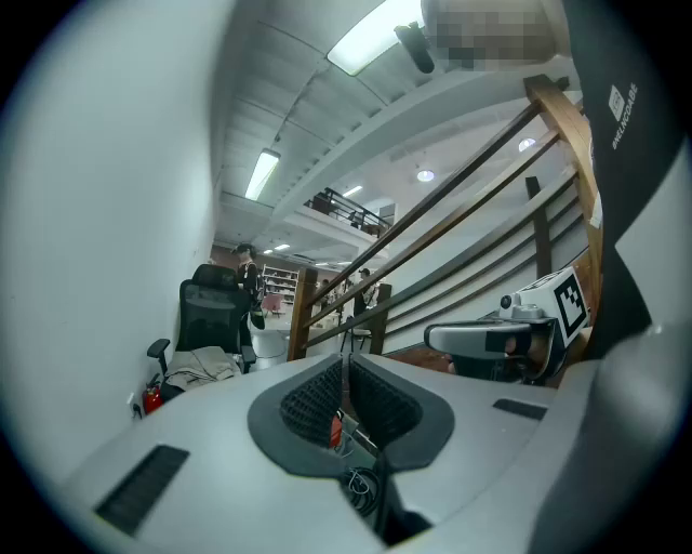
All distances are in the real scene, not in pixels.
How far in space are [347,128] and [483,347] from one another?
1.934m

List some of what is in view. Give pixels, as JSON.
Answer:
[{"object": "vacuum cleaner", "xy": [337, 430]}]

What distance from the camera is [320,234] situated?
13.355 ft

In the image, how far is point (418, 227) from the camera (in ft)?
8.395

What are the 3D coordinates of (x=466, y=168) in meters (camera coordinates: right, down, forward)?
(0.639, -0.560, 0.638)

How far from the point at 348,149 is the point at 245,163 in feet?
5.188

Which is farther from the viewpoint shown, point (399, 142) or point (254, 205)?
point (254, 205)

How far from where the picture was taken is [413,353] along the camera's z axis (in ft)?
2.742

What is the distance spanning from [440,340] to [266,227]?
16.660ft

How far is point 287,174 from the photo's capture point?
2142 mm

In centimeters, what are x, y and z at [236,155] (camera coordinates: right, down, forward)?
(-143.5, -161.4, 165.3)

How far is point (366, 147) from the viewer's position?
1.272 m

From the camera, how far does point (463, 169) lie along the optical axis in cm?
65.6

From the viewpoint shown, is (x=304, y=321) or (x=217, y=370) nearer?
(x=217, y=370)

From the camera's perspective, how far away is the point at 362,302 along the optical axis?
12.158ft

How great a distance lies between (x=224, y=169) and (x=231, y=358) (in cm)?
264.9

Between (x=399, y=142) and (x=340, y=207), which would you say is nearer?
(x=399, y=142)

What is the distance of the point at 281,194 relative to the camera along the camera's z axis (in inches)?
107.89
